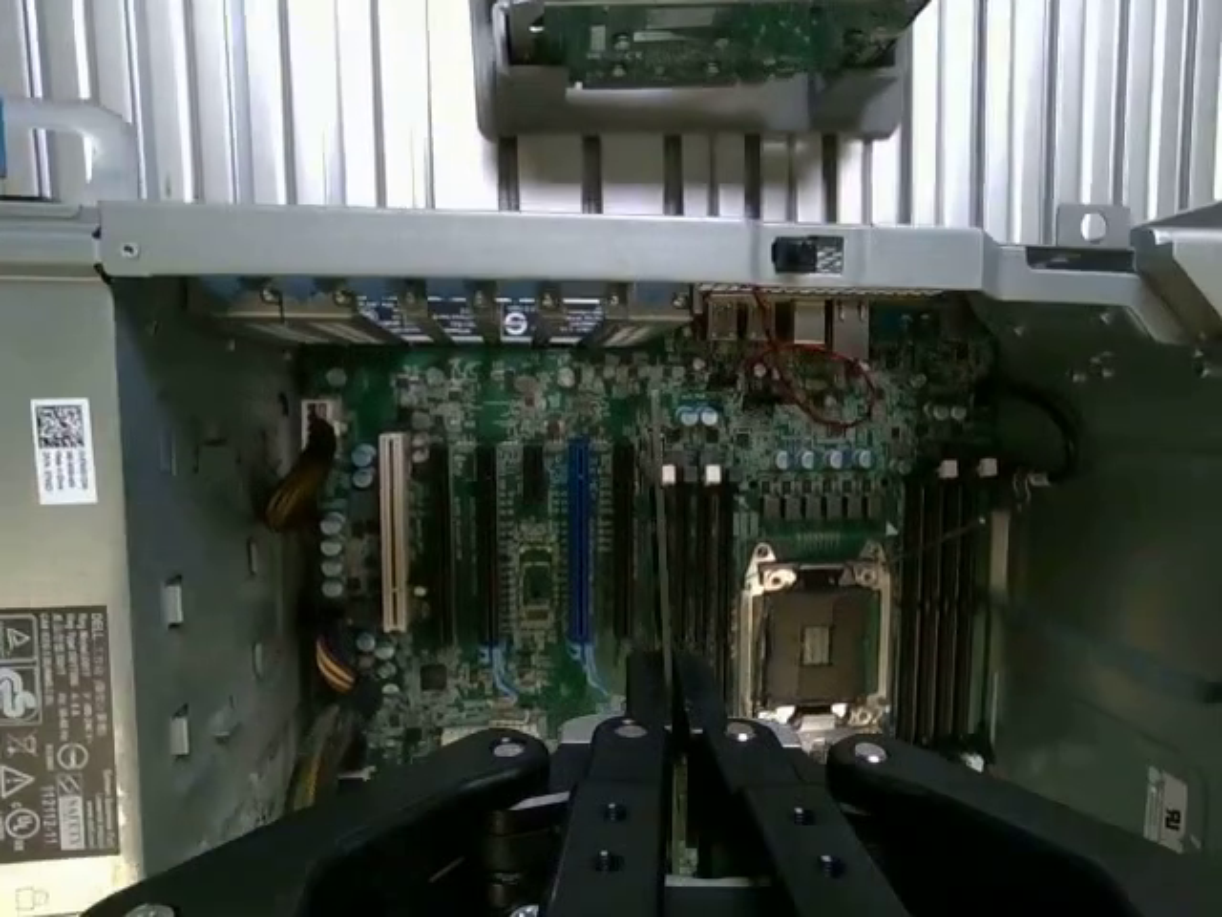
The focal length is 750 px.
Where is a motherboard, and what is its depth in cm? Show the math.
Location: (541, 511)
Endpoints: (316, 552), (903, 507)
Size in pixels = sqrt((903 - 316)**2 + (552 - 507)**2) = 589 px
Physical size ~ 27.6 cm
Distance from the camera = focal length * physical size / size in pixels = 750 * 27.6 / 589 = 35.1 cm
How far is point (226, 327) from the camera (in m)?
0.243
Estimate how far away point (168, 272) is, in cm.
17.8
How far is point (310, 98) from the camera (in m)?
0.337
